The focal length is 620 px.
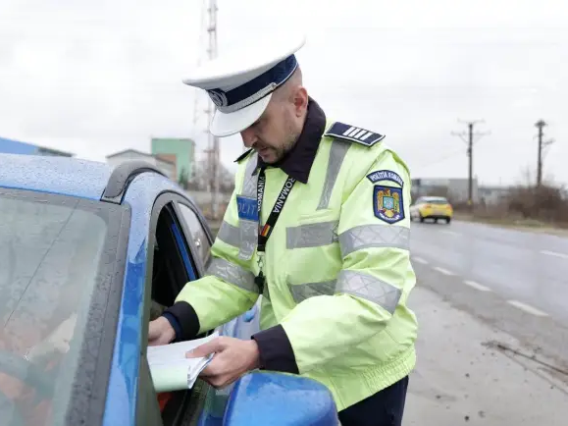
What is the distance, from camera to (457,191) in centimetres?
6088

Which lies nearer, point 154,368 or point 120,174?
point 154,368

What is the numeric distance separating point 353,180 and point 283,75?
36 cm

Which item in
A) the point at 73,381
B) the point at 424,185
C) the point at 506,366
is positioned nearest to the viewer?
the point at 73,381

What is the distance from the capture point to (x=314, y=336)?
1.53 metres

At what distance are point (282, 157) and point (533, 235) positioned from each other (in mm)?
21848

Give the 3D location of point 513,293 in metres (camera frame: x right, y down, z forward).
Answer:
(3.25, 1.15, 8.84)

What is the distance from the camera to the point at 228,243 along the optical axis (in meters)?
2.15

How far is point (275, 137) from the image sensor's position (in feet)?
5.89

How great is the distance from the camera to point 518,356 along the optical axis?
562 cm

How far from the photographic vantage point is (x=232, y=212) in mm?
2175

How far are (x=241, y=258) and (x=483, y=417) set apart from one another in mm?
2828

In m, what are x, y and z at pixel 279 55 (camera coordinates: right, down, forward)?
(-0.01, -0.42, 1.67)

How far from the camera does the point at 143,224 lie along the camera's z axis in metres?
1.59

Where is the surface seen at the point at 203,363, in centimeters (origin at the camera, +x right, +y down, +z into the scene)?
(-19, 36, 148)

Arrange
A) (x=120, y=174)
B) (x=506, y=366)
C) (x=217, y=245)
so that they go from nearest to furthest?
(x=120, y=174), (x=217, y=245), (x=506, y=366)

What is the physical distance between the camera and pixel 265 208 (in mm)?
1955

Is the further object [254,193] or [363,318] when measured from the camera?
[254,193]

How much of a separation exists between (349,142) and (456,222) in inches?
1341

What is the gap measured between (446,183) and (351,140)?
7257 cm

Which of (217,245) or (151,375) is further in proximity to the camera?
(217,245)

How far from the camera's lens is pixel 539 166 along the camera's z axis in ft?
138

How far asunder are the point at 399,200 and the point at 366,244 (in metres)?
0.19
